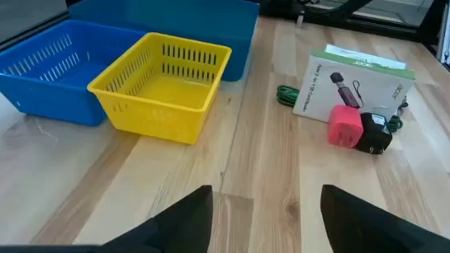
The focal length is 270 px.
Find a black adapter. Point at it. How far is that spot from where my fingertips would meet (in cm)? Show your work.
Where the fingertips would meet: at (270, 197), depth ~ 11.0 cm
Black adapter: at (376, 137), depth ~ 29.6 cm
Forward = object depth - fingertip depth = 29.6 - 11.0 = 18.6 cm
Right of the fingertips ~ 13.6 cm
Down from the fingertips ~ -3.4 cm
Total distance = sqrt(forward**2 + right**2 + down**2) = sqrt(18.6**2 + 13.6**2 + (-3.4)**2) = 23.3 cm
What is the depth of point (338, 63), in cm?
29.7
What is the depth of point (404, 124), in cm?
37.7
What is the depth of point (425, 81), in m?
0.499
